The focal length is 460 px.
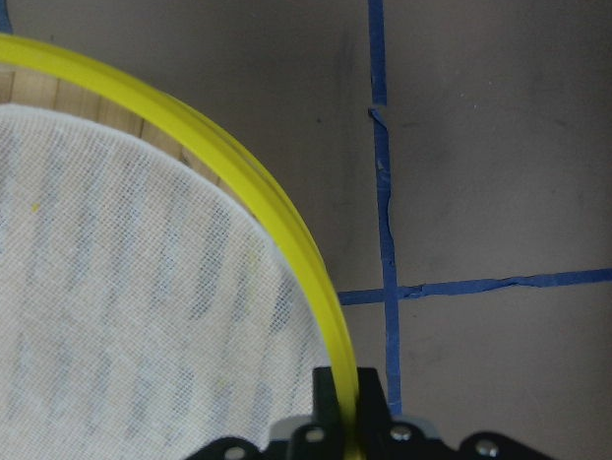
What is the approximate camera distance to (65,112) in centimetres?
14.1

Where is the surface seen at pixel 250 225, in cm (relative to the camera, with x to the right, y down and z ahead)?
(-1.8, -0.2, 15.1)

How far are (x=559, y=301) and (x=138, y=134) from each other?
32.1 centimetres

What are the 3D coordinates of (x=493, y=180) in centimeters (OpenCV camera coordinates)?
(13.3, -3.5, 32.4)

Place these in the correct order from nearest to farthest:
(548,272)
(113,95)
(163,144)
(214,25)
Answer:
(113,95)
(163,144)
(214,25)
(548,272)

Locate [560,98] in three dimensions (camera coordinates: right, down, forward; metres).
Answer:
(0.178, -0.092, 0.319)

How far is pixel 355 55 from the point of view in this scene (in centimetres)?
30.7

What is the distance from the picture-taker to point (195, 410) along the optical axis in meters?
0.165

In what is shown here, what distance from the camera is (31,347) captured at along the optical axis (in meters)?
0.161

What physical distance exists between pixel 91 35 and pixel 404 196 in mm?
234

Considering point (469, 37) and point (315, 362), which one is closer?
point (315, 362)

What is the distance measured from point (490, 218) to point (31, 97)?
288mm

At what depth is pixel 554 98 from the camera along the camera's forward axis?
12.53 inches

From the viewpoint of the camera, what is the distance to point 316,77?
308mm

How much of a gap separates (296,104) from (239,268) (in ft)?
0.597

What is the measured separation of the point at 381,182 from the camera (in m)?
0.320

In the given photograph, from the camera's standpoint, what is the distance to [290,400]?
16.4 centimetres

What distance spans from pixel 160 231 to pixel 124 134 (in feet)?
0.110

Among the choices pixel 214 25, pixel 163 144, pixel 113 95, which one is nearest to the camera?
pixel 113 95

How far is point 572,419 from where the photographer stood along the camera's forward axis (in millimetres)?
352

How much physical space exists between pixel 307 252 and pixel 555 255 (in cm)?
27.4

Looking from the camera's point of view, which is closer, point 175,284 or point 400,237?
point 175,284

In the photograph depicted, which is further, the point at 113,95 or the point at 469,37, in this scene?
the point at 469,37
